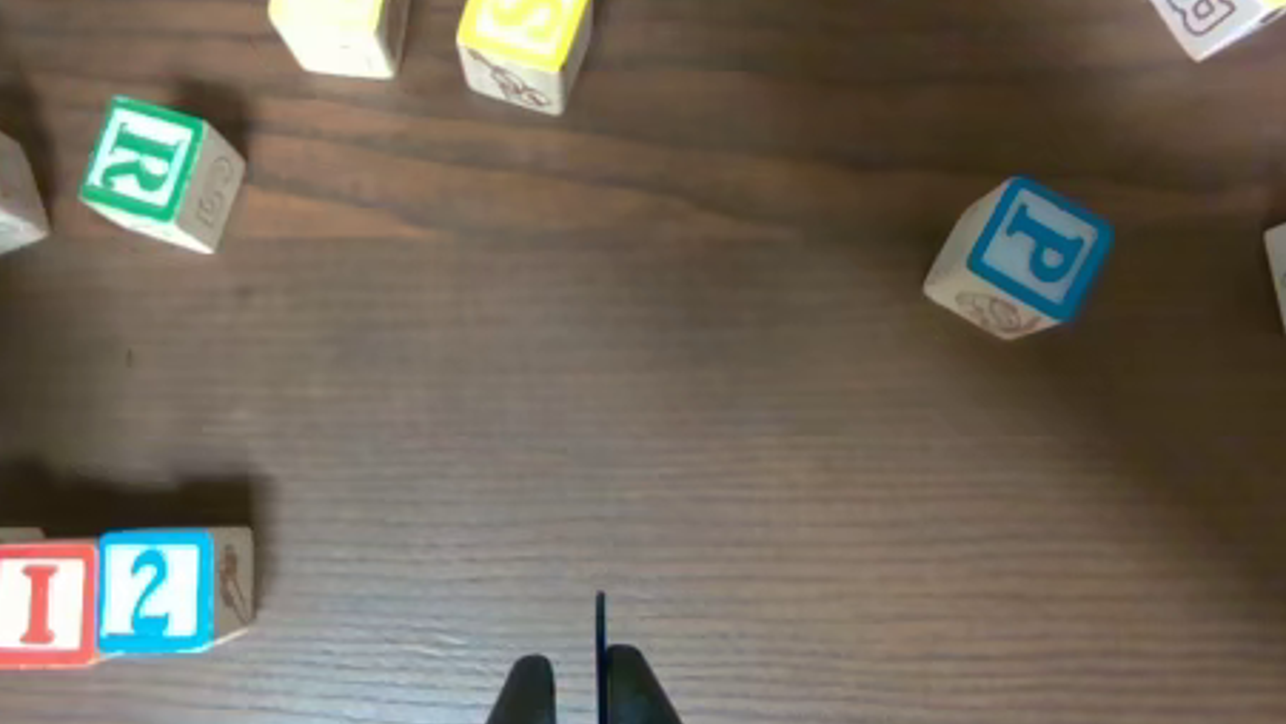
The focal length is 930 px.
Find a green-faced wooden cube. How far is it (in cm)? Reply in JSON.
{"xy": [163, 172], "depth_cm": 24.3}
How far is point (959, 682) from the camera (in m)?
0.254
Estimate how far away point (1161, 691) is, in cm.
25.3
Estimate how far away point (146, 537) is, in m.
0.233
